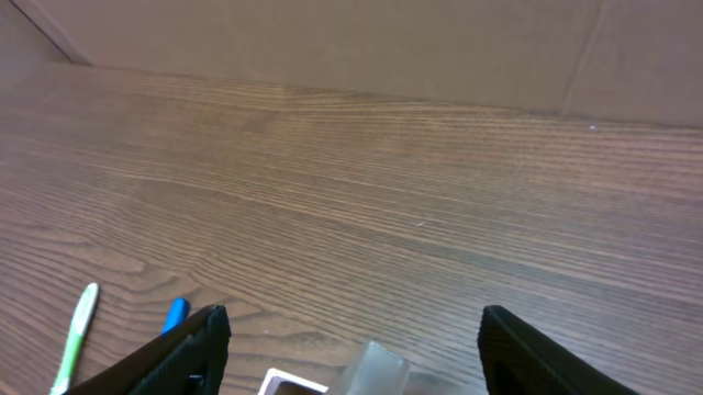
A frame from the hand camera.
- Is the toothbrush seen at <89, 297> inside 100 mm of the manipulator's finger tips?
- No.
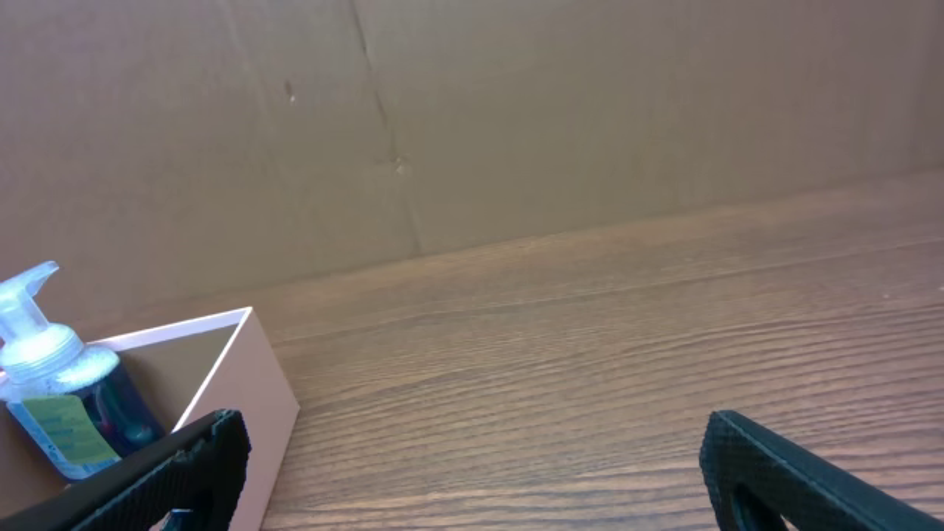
- Is the bottle seen at <70, 396> inside 300 mm of the manipulator's finger tips?
- No.
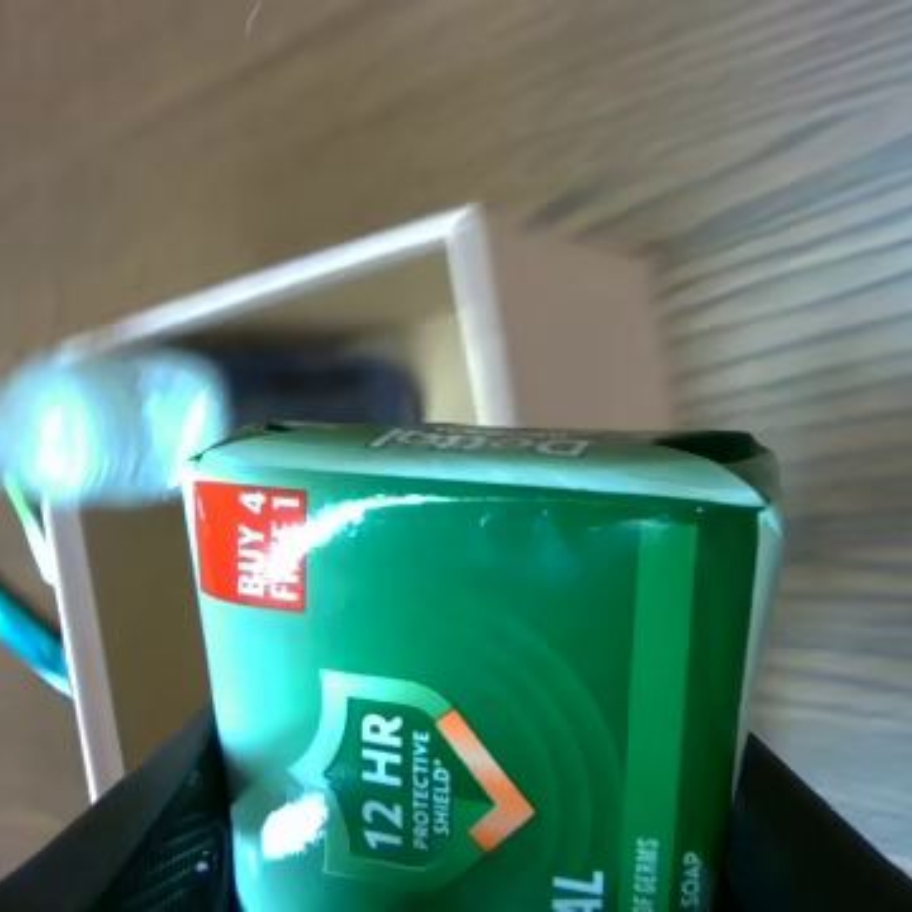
- Is the packet seen at <485, 591> inside 70 mm of the manipulator's finger tips?
- Yes.
